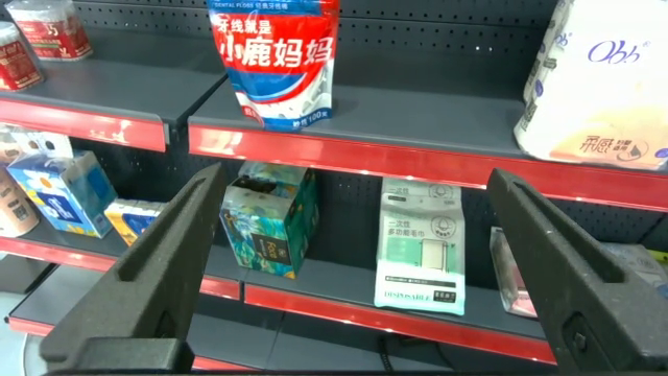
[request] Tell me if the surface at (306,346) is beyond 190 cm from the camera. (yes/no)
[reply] no
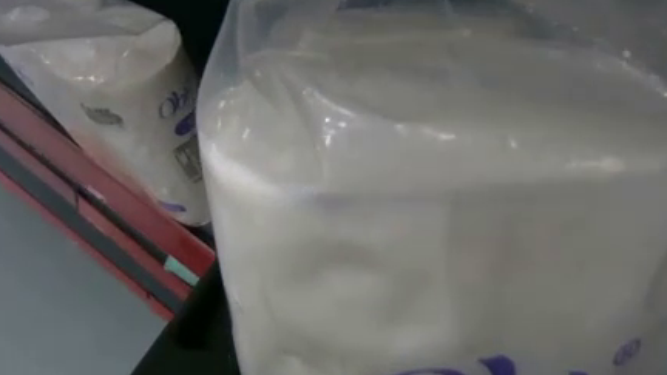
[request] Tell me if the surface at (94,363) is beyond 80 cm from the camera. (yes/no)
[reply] yes
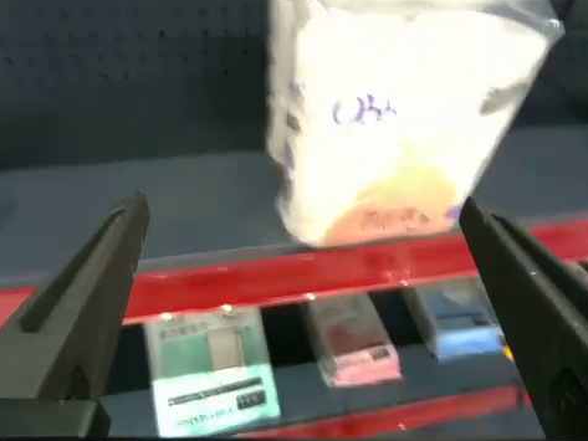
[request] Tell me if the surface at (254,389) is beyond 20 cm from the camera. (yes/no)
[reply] yes
